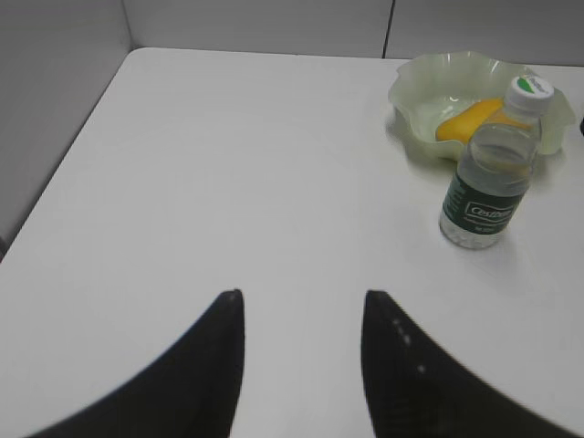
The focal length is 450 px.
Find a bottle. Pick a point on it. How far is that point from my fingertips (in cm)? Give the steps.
Where the fingertips would meet: at (300, 320), depth ≈ 12.0 cm
Bottle: at (489, 184), depth ≈ 38.6 cm
Forward = object depth - fingertip depth = 38.6 - 12.0 = 26.6 cm
Right of the fingertips ≈ 16.6 cm
Down from the fingertips ≈ -4.7 cm
Straight-line distance = √(forward² + right² + down²) = √(26.6² + 16.6² + (-4.7)²) = 31.7 cm
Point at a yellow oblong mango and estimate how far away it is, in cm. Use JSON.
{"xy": [459, 128], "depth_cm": 51.4}
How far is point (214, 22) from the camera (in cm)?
67.8
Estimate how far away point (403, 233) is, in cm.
45.9
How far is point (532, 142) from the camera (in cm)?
36.5
